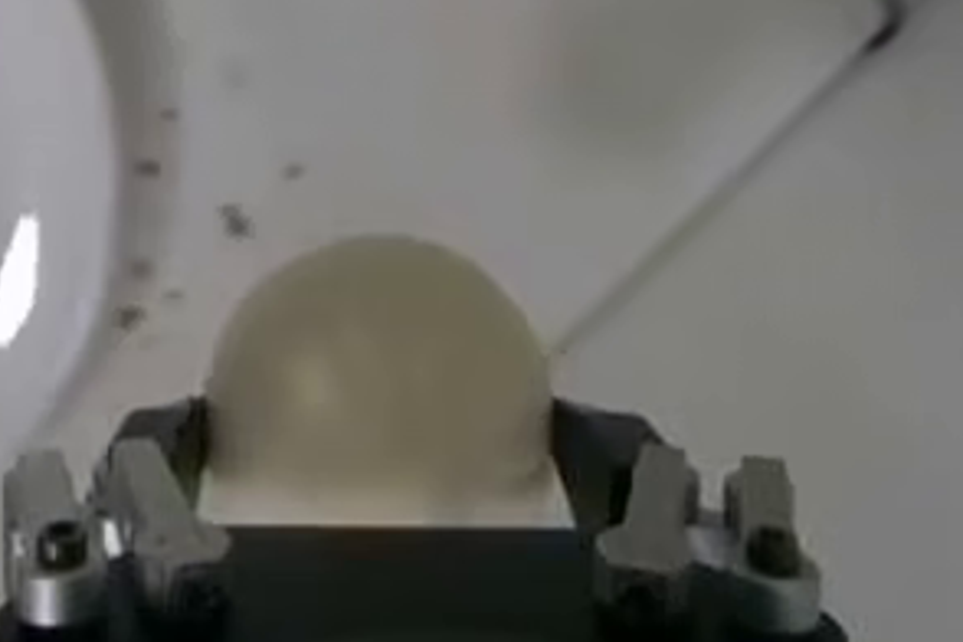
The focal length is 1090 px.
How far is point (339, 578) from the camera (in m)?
0.155
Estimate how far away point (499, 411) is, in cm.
22.6
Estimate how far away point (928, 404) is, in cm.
56.6
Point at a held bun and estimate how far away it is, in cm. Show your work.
Pixel: (375, 375)
Edge pixels: (214, 373), (548, 373)
Span in pixels = 548 - 214 = 334 px
True span ~ 7.2 cm
Depth = focal length * true span / span in pixels = 1090 * 7.2 / 334 = 23.5 cm
